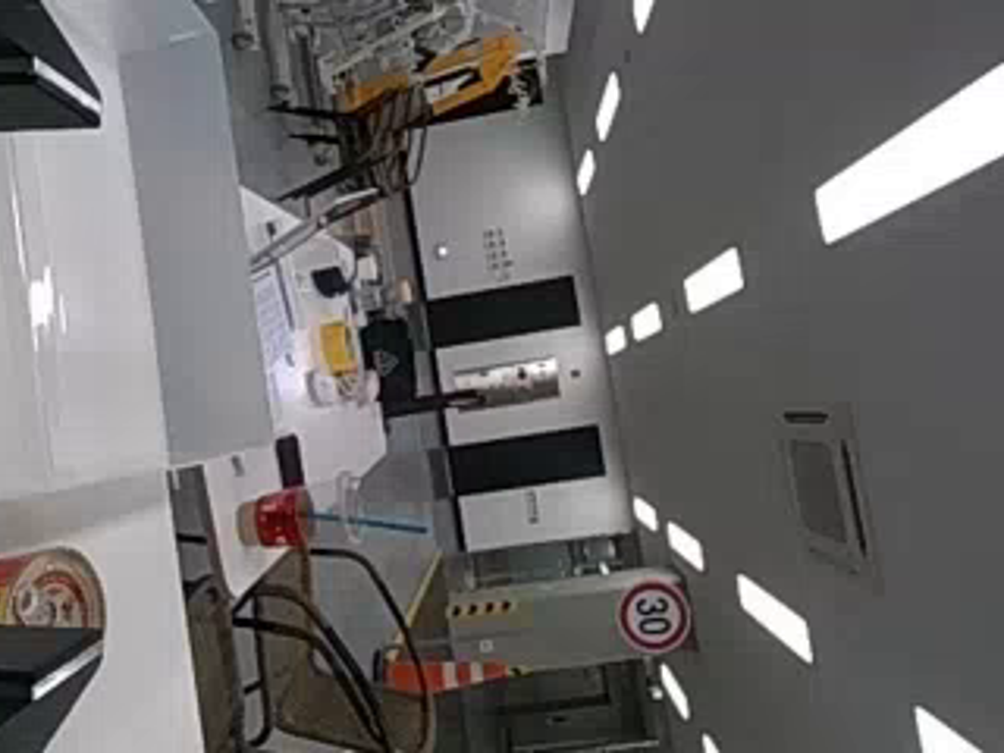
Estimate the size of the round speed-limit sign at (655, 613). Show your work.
Real span ≈ 43.5 cm
Endpoints: (655, 582), (655, 654)
Apparent span = 654 − 582 = 72 px
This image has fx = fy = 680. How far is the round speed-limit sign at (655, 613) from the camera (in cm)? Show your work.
Distance = focal length × real span ÷ apparent span = 680 × 43.5 ÷ 72 = 410.8 cm
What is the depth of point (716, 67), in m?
4.109
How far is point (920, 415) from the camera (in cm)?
271.8
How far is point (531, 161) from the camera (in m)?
7.641
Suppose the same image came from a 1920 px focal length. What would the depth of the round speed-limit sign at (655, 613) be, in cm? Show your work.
Distance = focal length × real span ÷ apparent span = 1920 × 43.5 ÷ 72 = 1160.0 cm
